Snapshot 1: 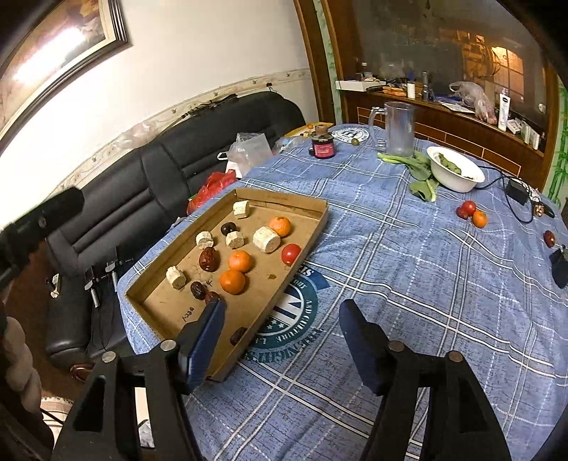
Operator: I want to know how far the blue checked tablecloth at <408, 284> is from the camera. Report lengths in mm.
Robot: 253
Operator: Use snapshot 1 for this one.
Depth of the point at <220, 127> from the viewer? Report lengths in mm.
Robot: 1093
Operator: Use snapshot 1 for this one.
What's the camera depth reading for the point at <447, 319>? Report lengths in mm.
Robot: 201
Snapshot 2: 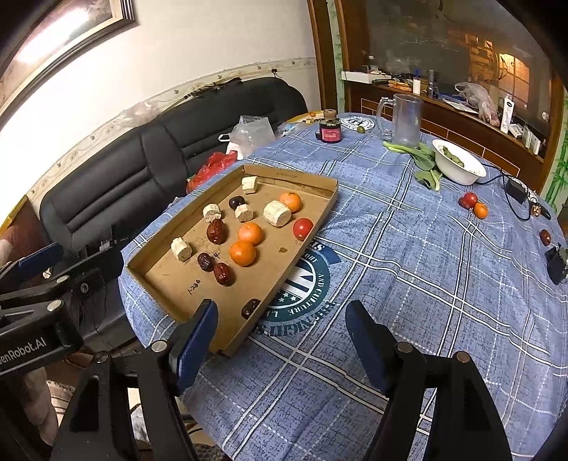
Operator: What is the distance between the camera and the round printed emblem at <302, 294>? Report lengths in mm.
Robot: 257
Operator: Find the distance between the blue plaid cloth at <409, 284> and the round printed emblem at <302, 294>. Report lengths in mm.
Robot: 139
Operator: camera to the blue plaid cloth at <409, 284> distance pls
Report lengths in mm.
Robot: 242
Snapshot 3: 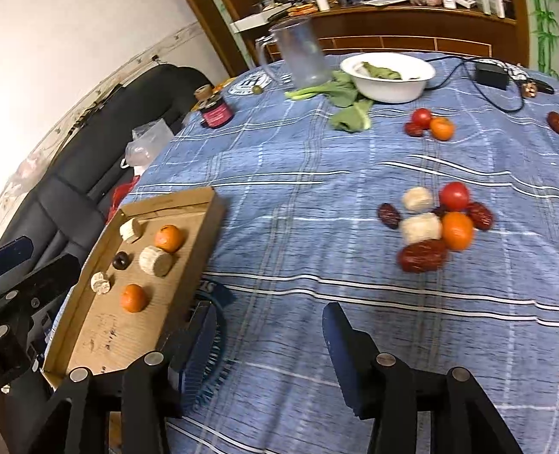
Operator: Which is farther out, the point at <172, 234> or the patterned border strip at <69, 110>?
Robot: patterned border strip at <69, 110>
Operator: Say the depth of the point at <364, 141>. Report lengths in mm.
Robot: 312
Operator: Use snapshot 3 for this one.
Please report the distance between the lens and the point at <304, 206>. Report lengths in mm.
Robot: 276
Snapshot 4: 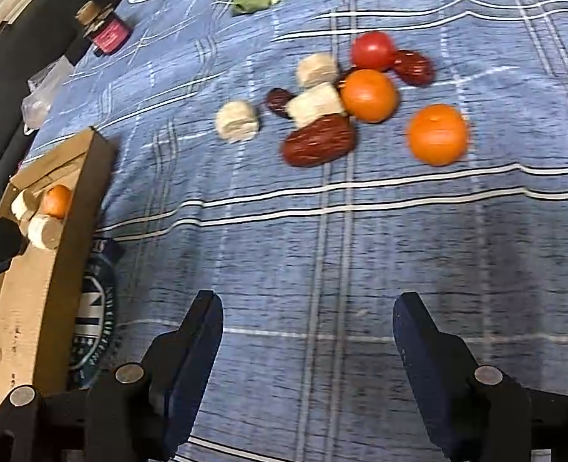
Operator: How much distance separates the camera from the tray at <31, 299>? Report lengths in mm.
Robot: 326
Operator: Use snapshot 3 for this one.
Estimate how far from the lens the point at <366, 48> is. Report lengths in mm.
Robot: 777
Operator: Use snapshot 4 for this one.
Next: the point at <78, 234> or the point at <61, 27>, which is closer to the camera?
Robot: point at <78, 234>
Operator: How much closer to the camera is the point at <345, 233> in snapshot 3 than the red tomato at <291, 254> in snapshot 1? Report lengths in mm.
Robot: 42
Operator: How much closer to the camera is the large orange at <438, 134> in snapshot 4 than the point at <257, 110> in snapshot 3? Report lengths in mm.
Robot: 315
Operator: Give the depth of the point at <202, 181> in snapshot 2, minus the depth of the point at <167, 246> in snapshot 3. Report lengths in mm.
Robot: 491
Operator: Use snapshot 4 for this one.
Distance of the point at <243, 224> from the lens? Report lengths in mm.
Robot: 245
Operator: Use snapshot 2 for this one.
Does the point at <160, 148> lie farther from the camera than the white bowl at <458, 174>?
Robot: yes
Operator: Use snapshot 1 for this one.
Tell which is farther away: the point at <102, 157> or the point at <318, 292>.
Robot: point at <102, 157>
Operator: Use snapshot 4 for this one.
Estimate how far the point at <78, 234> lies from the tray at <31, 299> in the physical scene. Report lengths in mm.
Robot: 108
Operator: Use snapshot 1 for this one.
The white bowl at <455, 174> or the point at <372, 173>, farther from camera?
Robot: point at <372, 173>
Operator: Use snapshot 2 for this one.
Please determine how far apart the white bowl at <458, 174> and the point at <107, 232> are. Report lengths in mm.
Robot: 1338
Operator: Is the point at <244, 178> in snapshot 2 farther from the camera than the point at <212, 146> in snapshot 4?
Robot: yes
